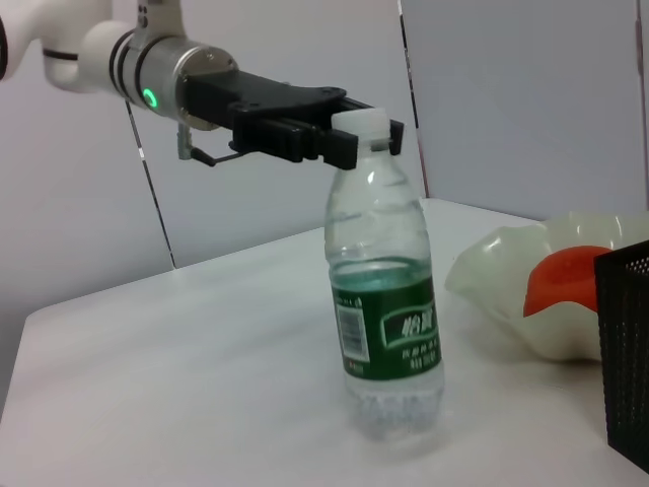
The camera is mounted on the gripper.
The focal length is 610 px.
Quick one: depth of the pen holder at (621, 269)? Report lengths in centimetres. 28.9 cm
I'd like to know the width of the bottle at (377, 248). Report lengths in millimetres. 58 mm
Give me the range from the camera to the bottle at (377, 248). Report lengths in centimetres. 34.3 cm
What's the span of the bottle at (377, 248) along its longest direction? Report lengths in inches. 8.0 in
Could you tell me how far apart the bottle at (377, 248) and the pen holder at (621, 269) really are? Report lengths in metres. 0.122 m
